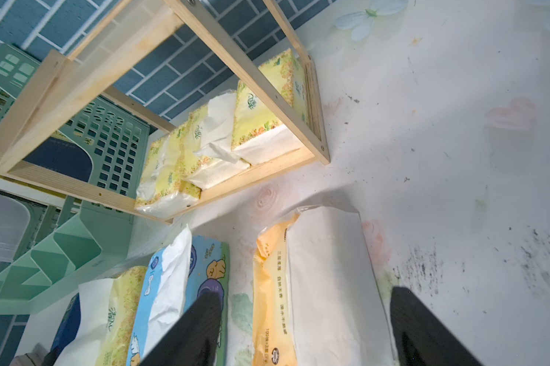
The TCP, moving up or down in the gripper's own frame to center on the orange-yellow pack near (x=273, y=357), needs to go 15.6 cm down.
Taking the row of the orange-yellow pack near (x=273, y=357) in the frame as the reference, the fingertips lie above it.
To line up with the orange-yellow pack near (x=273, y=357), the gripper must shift left.
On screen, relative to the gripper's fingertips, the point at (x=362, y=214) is higher.
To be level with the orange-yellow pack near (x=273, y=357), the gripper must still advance 5.9 cm.
